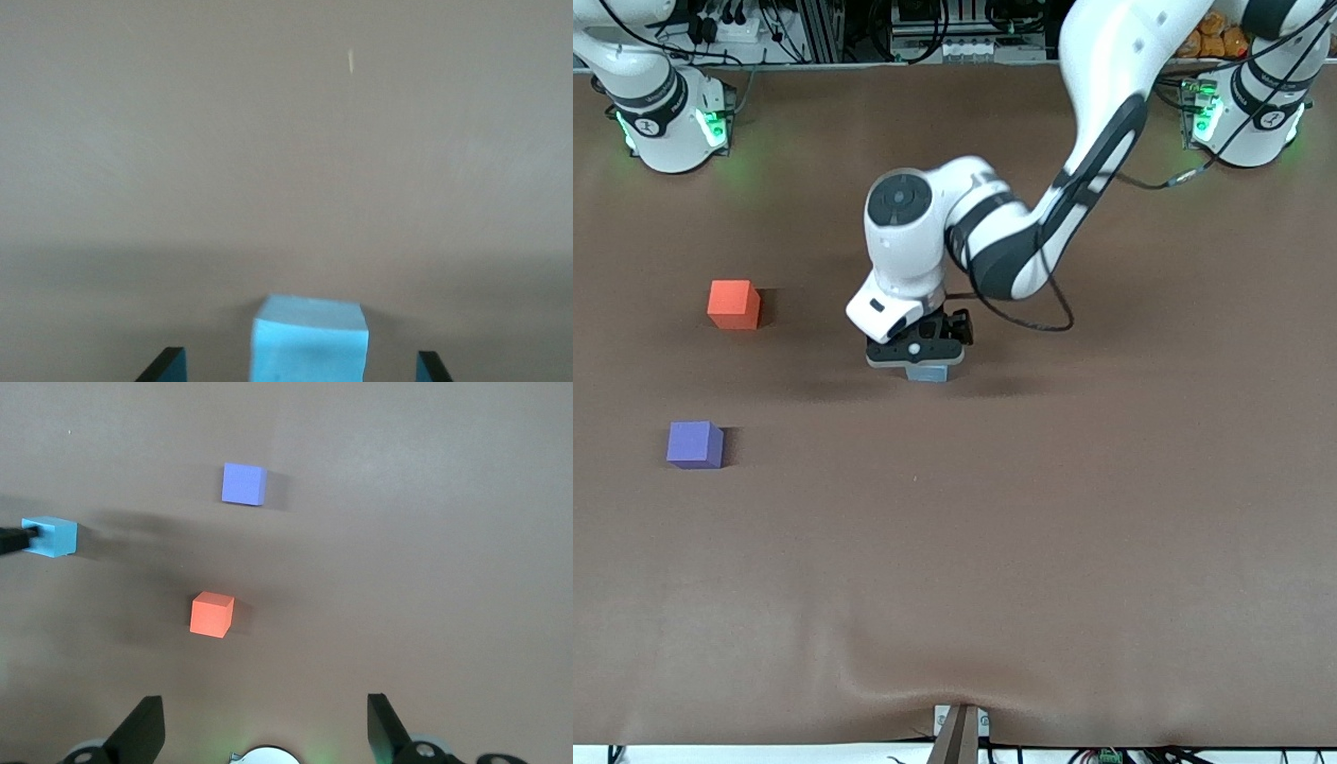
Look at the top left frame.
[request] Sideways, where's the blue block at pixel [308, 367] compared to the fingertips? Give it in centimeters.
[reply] 0.2 centimetres right
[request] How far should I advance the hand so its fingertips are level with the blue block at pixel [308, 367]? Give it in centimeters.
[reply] 1.6 centimetres
